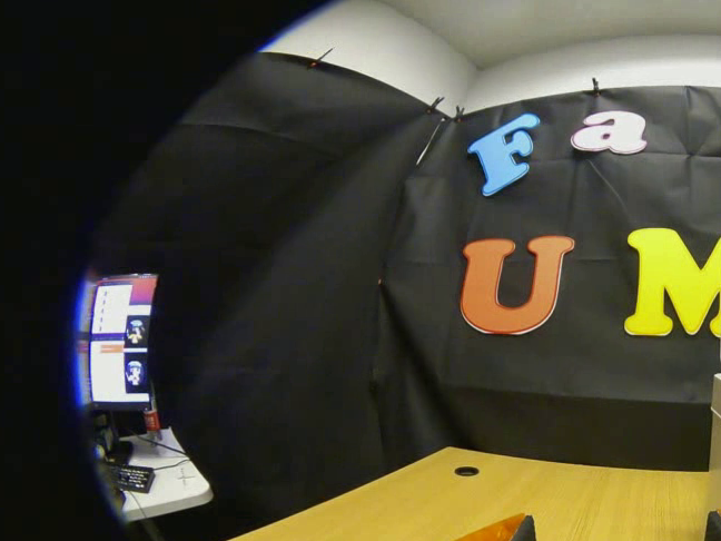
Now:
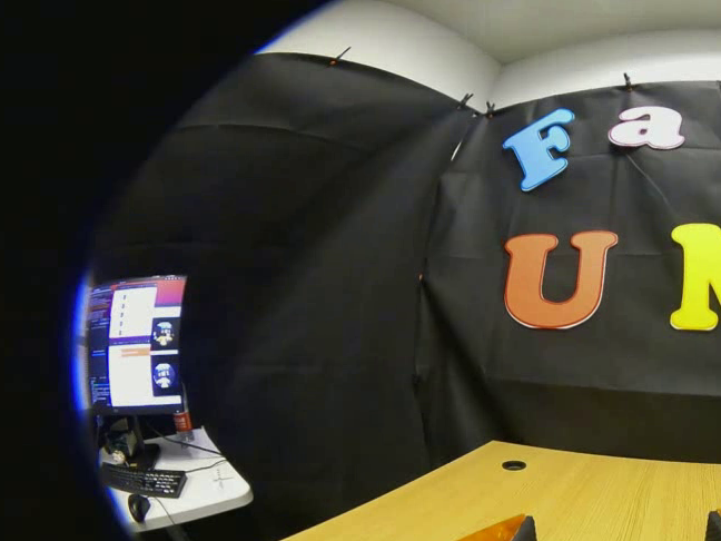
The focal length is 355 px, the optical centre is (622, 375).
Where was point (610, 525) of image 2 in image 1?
[556, 531]
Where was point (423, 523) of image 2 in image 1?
[372, 526]
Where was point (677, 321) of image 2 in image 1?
[631, 326]
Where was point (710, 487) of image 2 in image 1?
[663, 493]
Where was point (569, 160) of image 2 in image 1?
[530, 165]
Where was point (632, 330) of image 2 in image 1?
[586, 335]
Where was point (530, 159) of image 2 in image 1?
[492, 164]
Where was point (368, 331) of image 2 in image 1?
[328, 334]
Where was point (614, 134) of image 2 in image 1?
[577, 138]
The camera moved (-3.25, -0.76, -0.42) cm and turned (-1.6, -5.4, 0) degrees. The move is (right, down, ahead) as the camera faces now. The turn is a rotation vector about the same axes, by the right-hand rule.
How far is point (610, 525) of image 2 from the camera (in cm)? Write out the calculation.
In image 1: (556, 531)
Lens distortion: too large to triangulate
Depth by eye ≈ 46.5 cm
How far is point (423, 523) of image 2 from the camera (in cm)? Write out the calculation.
In image 1: (372, 526)
Lens distortion: too large to triangulate
Depth by eye ≈ 39.5 cm
